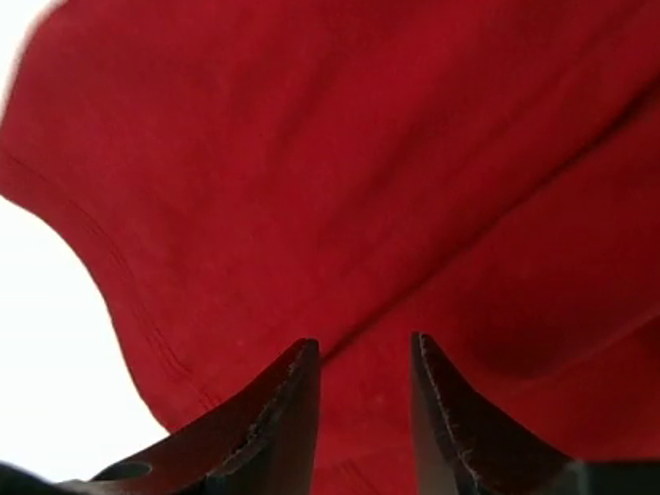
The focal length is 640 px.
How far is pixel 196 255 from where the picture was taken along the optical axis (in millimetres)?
219

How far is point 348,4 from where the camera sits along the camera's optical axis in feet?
0.476

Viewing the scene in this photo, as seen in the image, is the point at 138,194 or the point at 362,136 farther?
the point at 138,194

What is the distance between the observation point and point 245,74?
17.3cm

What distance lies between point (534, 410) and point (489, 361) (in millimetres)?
21

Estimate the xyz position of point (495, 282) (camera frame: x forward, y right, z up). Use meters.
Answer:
(0.153, 0.041, -0.009)

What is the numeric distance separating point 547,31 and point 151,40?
11.3 cm

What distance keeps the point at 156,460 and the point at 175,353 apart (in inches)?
6.88

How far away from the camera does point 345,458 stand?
0.725ft

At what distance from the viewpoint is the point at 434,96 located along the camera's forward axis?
0.143 meters

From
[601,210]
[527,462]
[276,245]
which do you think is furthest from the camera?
[276,245]

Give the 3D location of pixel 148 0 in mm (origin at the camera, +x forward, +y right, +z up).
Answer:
(179, -49, 67)

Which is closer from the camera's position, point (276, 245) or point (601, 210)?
point (601, 210)

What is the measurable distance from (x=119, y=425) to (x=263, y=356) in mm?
130

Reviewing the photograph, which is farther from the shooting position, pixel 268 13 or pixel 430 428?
pixel 268 13

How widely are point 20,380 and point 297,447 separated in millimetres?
288

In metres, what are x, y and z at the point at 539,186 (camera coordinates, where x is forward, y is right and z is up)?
(0.141, 0.048, 0.014)

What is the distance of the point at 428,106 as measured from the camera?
0.476 ft

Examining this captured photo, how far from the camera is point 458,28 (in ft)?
0.438

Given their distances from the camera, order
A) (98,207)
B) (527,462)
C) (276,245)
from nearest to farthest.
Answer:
1. (527,462)
2. (276,245)
3. (98,207)

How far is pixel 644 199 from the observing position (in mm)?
125

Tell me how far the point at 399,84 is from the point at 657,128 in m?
0.057

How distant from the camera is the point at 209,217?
0.208 m
